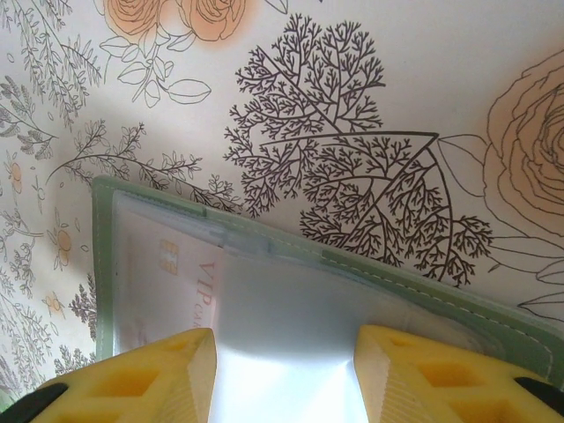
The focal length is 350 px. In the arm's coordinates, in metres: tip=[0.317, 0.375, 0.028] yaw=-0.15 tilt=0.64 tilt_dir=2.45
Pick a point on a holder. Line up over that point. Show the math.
Holder: pixel (101, 265)
Going straight down, the gripper lands at: (304, 329)
Offset right in the picture ≈ -0.097 m
Offset up in the picture ≈ 0.007 m
Picture right, in the arm's axes = (cos(yaw), sin(yaw)) = (cos(-0.15), sin(-0.15)) = (0.989, -0.149)
Picture up, in the arm's axes = (-sin(yaw), cos(yaw)) = (0.149, 0.989)
Move = offset right × picture right + offset up × picture up = -0.097 × (0.989, -0.149) + 0.007 × (0.149, 0.989) = (-0.095, 0.021) m
Goal = tip + move = (0.317, 0.375) + (-0.095, 0.021) = (0.222, 0.396) m
Length of the move = √((-0.095)² + 0.021²) = 0.097 m
Already lined up (within 0.02 m)? 0.097 ≥ 0.02, so no
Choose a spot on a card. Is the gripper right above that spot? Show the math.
Card: pixel (168, 265)
Going straight down, the gripper lands at: (304, 329)
Offset right in the picture ≈ -0.051 m
Offset up in the picture ≈ 0.014 m
Picture right, in the arm's axes = (cos(yaw), sin(yaw)) = (cos(-0.15), sin(-0.15)) = (0.989, -0.149)
Picture up, in the arm's axes = (-sin(yaw), cos(yaw)) = (0.149, 0.989)
Move = offset right × picture right + offset up × picture up = -0.051 × (0.989, -0.149) + 0.014 × (0.149, 0.989) = (-0.048, 0.021) m
Goal = tip + move = (0.317, 0.375) + (-0.048, 0.021) = (0.269, 0.396) m
Length of the move = √((-0.048)² + 0.021²) = 0.052 m
Lined up (within 0.02 m)? 0.052 ≥ 0.02, so no
